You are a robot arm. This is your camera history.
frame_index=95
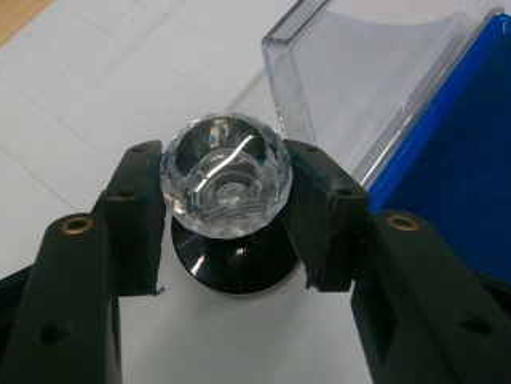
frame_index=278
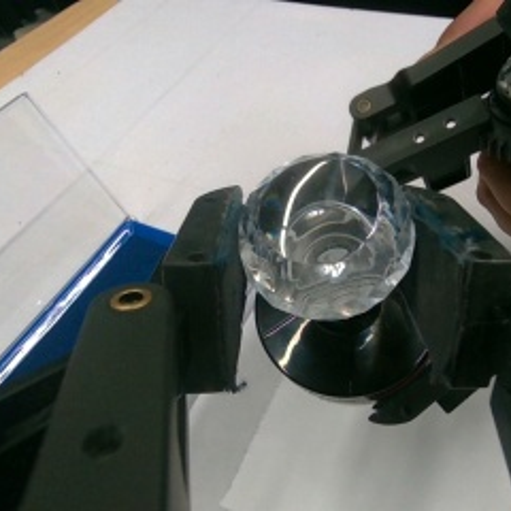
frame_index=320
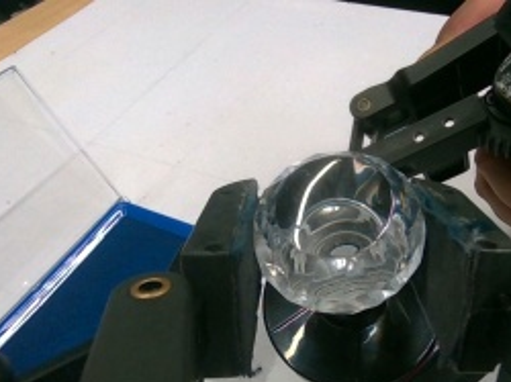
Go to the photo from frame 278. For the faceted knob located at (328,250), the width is 1.4 inches.
